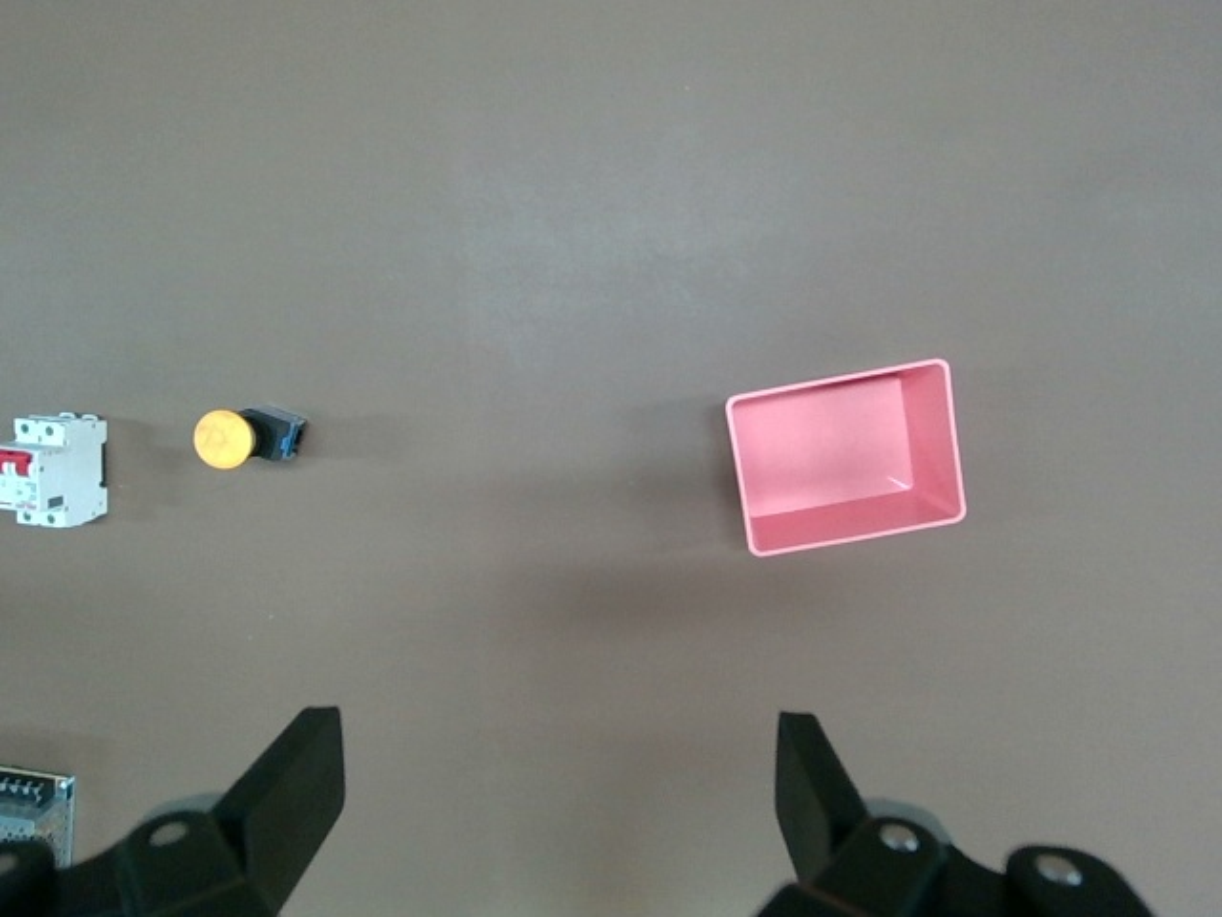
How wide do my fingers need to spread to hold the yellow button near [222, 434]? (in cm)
4 cm
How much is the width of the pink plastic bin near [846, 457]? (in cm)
15 cm
